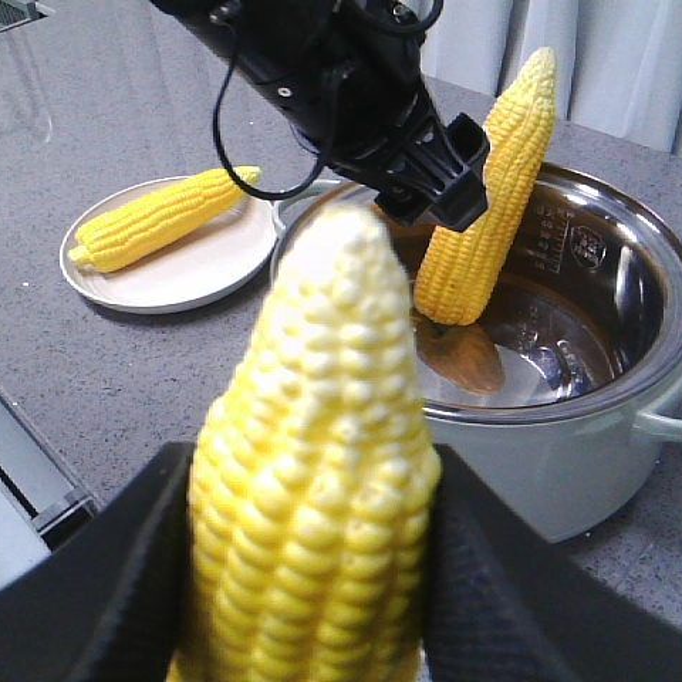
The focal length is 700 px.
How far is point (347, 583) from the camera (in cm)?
9.0
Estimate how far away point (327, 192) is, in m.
0.461
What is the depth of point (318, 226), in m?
0.095
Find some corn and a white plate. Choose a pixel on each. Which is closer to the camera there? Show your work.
Corn: pixel (462, 262), depth ≈ 45.8 cm
White plate: pixel (216, 259), depth ≈ 64.1 cm
Compare the depths: 45.8 < 64.1
Closer to the camera: corn
